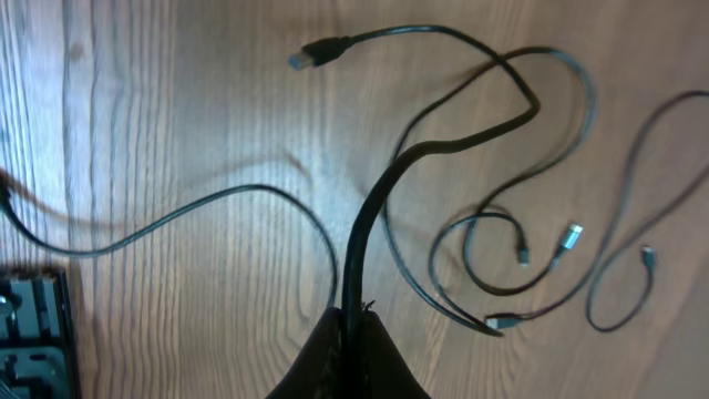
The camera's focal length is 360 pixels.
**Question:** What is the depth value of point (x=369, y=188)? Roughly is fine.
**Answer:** Around 33 cm.

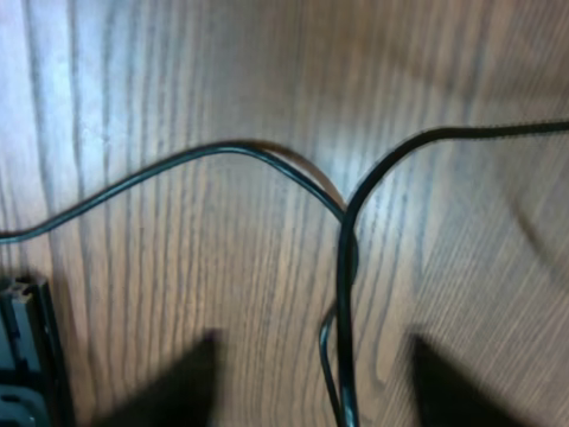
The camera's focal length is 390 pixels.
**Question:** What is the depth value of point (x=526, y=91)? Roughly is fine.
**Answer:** Around 16 cm.

